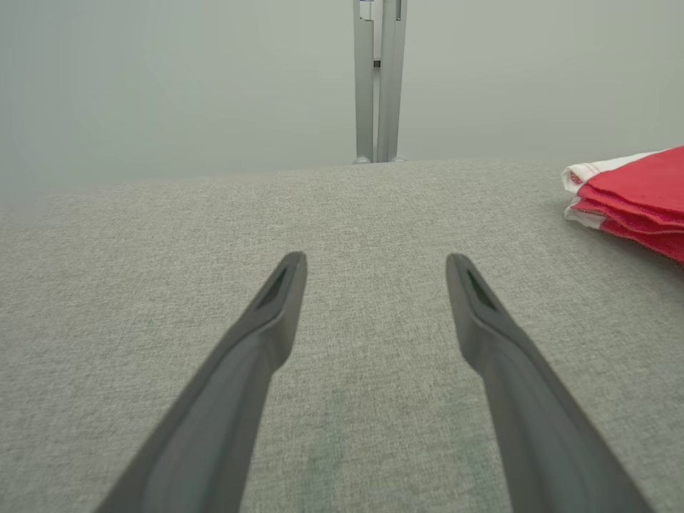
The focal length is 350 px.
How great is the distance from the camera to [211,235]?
238mm

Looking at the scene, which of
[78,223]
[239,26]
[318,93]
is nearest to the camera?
[78,223]

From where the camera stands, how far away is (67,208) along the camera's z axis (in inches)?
11.44

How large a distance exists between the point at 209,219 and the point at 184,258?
4.7 centimetres

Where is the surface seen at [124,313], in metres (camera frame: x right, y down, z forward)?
(-0.112, 0.030, 0.186)

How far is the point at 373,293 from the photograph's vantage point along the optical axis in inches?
7.37

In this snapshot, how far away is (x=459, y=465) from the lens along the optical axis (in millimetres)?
122

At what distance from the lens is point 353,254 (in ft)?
0.70

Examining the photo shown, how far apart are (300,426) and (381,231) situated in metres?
0.13

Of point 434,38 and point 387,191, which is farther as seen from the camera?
point 434,38

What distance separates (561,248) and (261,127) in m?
0.53

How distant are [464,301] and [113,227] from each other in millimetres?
259

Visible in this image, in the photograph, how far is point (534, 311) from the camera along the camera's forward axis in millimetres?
171

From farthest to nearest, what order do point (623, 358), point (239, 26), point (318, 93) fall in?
1. point (318, 93)
2. point (239, 26)
3. point (623, 358)

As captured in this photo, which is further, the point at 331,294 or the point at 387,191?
the point at 387,191

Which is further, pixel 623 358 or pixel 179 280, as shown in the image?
pixel 179 280

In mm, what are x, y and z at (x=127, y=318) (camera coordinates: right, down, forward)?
(-109, 32, 183)

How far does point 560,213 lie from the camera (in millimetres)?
242

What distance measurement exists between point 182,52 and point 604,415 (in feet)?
2.11

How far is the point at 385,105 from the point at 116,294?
53.5cm

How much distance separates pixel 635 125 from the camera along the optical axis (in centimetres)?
67.8

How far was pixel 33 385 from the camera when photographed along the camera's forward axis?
15.6 centimetres

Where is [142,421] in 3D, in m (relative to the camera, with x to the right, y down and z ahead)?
(-0.079, 0.065, 0.142)
